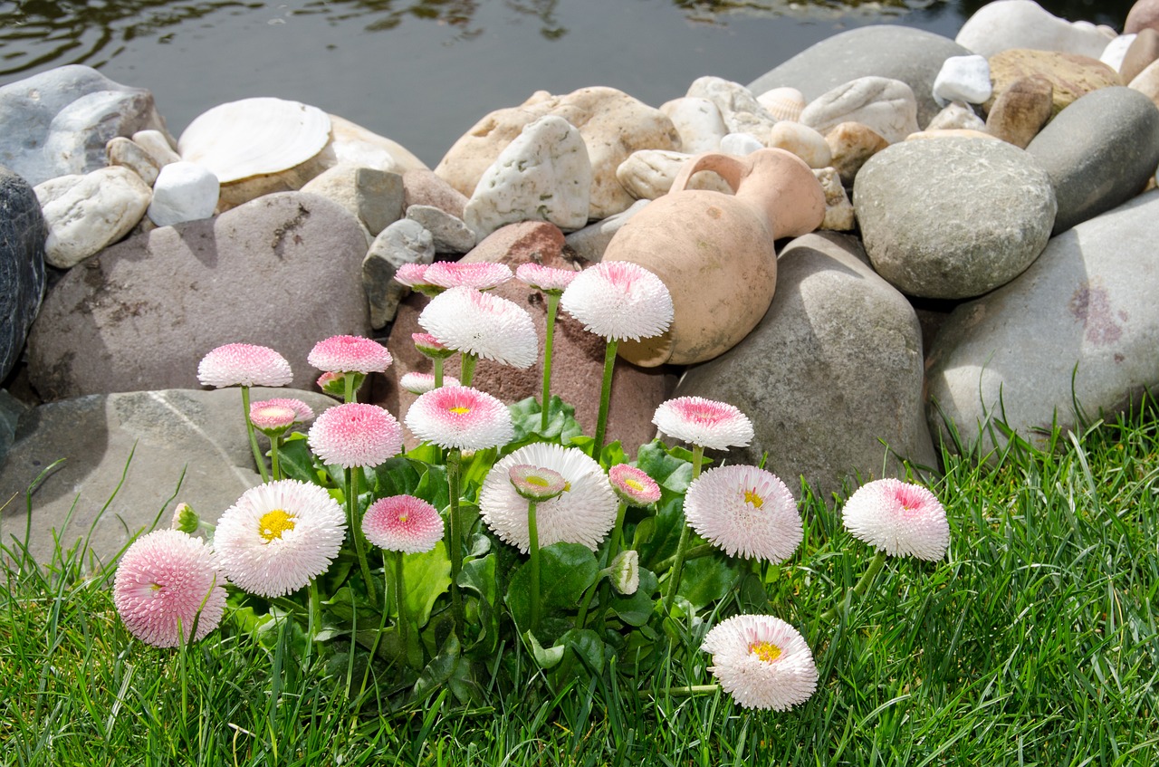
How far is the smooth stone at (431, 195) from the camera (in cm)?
343.8
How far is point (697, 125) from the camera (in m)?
3.86
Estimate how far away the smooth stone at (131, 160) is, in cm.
327.0
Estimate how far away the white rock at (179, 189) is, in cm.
307.8
